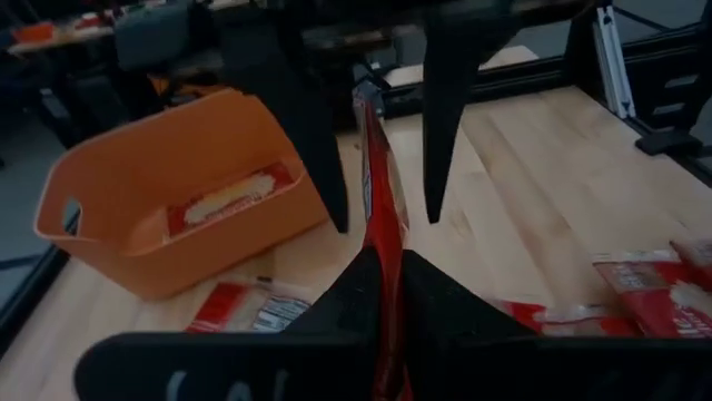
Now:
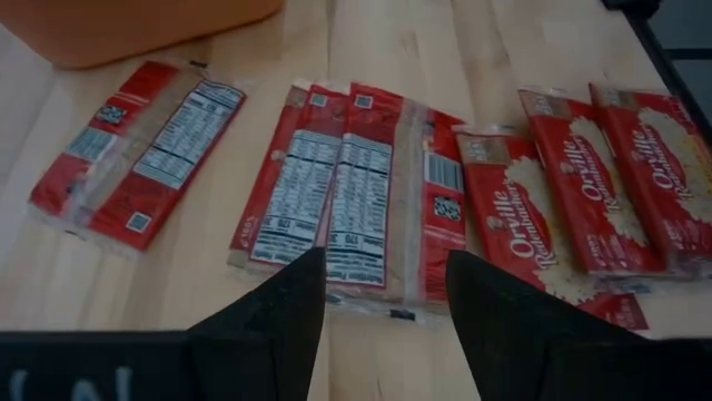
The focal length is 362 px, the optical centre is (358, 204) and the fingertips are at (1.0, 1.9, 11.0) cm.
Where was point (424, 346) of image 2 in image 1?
out of view
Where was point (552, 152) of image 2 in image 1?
[662, 333]
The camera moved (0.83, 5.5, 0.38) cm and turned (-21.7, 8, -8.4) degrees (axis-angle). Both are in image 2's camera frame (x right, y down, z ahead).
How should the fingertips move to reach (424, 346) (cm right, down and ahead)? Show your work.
Match in image 1: out of view, so can't triangulate
Depth by eye ≈ 24.0 cm
Right of the camera = (x − centre x) × depth ÷ focal length = (424 − 358) × 24.0 ÷ 362 = 4.4 cm
Down from the camera = (y − centre y) × depth ÷ focal length = (346 − 204) × 24.0 ÷ 362 = 9.4 cm
Offset = (right, down, depth) − fingertips = (4.4, 9.4, 24.0) − (1.0, 1.9, 11.0) = (3.4, 7.5, 13.0) cm
Is that point where the fingertips would close? no
